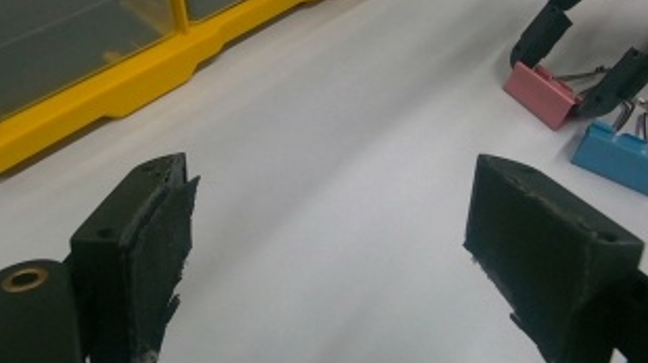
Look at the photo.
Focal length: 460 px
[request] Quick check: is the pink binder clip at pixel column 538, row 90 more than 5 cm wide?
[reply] no
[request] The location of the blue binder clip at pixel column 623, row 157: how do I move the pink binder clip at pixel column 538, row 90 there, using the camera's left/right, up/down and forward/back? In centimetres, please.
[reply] right 2.1 cm / down 3.8 cm / back 3.8 cm
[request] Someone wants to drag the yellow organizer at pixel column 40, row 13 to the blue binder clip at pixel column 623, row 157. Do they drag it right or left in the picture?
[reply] right
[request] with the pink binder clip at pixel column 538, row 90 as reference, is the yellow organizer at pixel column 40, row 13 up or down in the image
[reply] up
